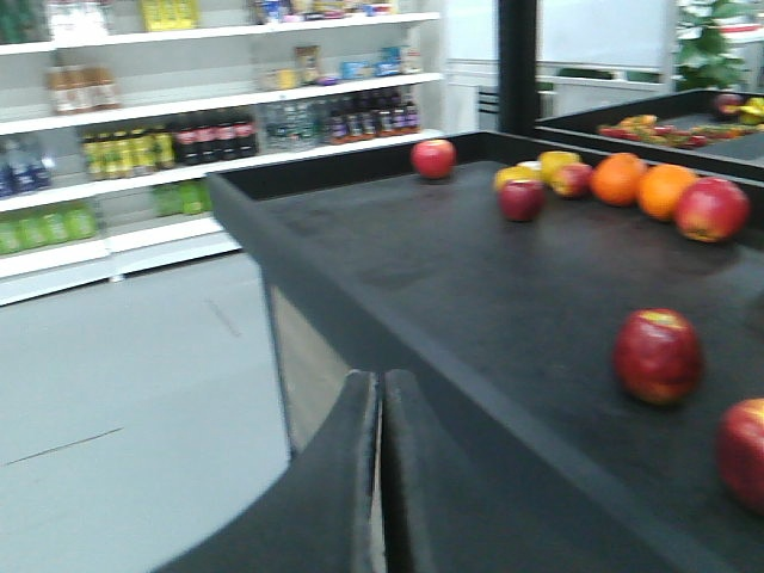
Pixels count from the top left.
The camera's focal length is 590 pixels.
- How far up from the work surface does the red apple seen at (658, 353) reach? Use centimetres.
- 7.8 centimetres.
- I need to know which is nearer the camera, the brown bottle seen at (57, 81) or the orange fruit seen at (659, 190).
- The orange fruit.
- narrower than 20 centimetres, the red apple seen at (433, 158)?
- Yes.
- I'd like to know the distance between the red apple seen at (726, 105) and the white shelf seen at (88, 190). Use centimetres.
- 244.0 centimetres.
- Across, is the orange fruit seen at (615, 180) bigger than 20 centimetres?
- No.
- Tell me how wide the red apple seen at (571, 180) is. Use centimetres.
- 6.8 centimetres.
